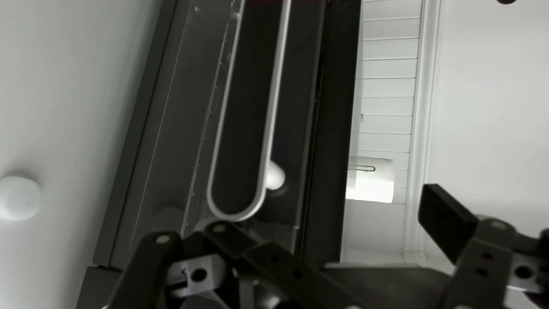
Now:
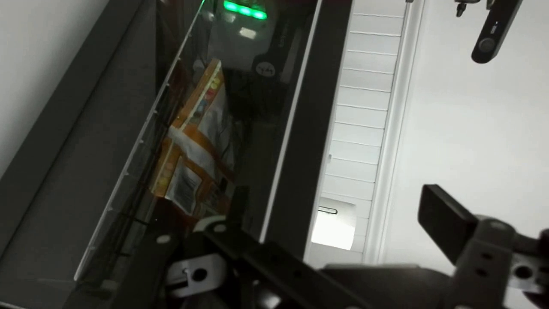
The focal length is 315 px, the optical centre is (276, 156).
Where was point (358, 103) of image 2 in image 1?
[386, 55]
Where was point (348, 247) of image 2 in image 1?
[389, 200]
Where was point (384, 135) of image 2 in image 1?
[416, 84]
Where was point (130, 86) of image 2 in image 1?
[186, 94]
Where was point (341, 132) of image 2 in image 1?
[371, 87]
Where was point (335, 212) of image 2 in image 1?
[373, 169]
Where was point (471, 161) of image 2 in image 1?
[512, 98]
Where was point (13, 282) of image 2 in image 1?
hidden
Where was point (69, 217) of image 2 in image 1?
[164, 205]
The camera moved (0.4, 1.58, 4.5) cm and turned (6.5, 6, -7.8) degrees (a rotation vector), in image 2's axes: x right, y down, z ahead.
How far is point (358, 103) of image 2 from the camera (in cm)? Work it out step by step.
Match in image 1: (386, 55)
Lens distortion: small
Corrected for the turn = (386, 55) rotated by (-6.5, -6, 7.8) degrees = (357, 108)
Parallax in y = 108 - 103 = 5 px, too small to triangulate
Estimated depth ≈ 147.7 cm
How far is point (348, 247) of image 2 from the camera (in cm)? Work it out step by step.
Match in image 1: (389, 200)
Lens distortion: small
Corrected for the turn = (389, 200) rotated by (-6.5, -6, 7.8) degrees = (346, 248)
Parallax in x = 346 - 348 = -2 px, too small to triangulate
Estimated depth ≈ 77.6 cm
